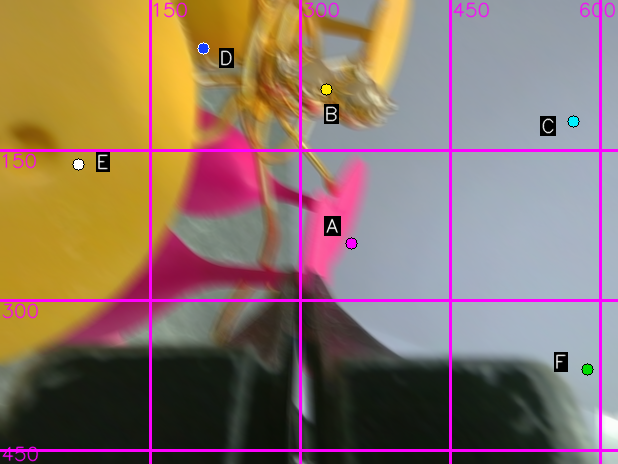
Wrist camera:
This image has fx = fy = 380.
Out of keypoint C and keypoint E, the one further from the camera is keypoint C.
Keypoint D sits 0.258 m from the camera.
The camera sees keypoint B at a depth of 0.145 m.
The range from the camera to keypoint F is 0.874 m.
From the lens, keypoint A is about 0.967 m away.
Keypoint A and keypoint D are 0.747 m apart.
